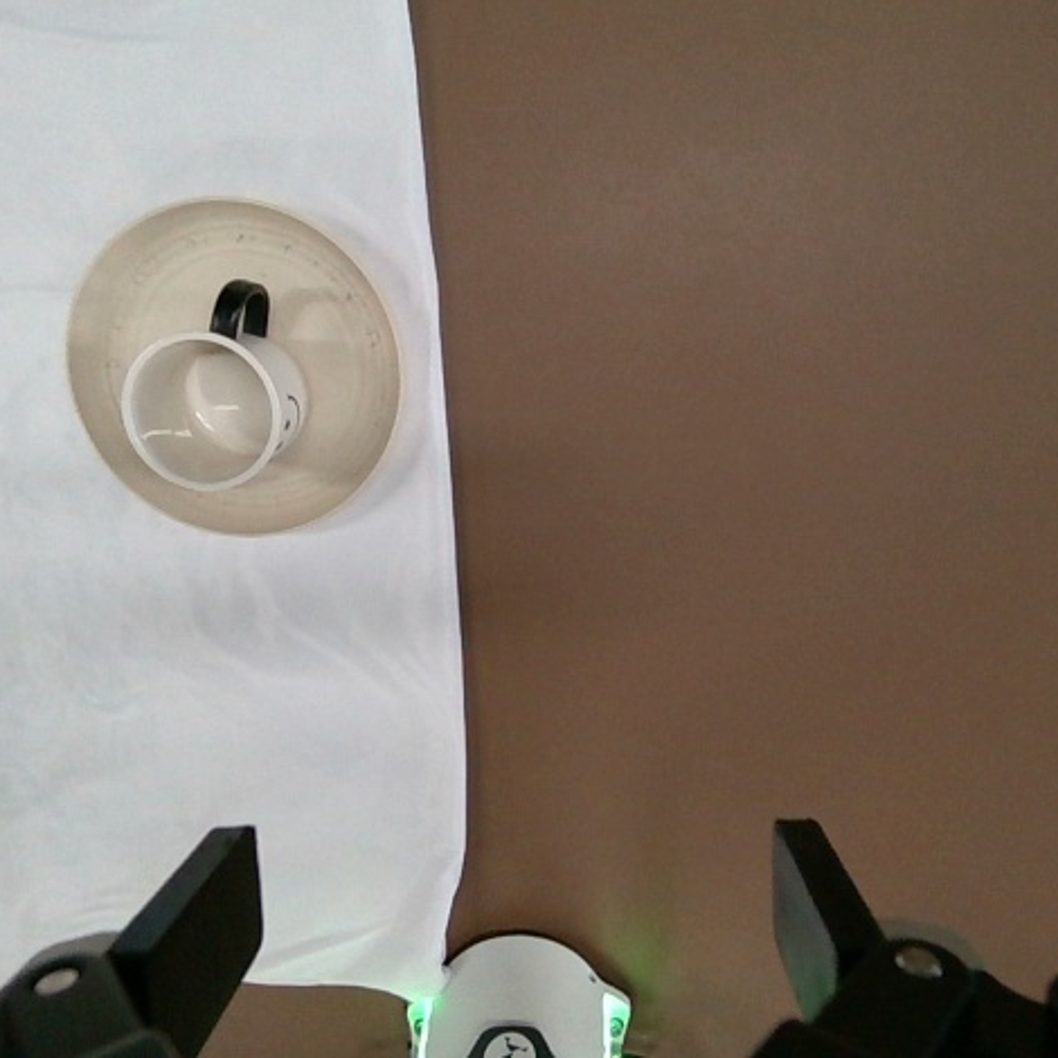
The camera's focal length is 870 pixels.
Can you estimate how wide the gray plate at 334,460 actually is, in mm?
The gray plate at 334,460: about 226 mm.
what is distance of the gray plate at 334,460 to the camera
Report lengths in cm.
The depth is 61.1 cm.
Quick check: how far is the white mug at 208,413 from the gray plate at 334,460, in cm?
Around 9.2 cm, point to point.
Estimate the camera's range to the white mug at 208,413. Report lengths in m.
Roughly 0.602 m.
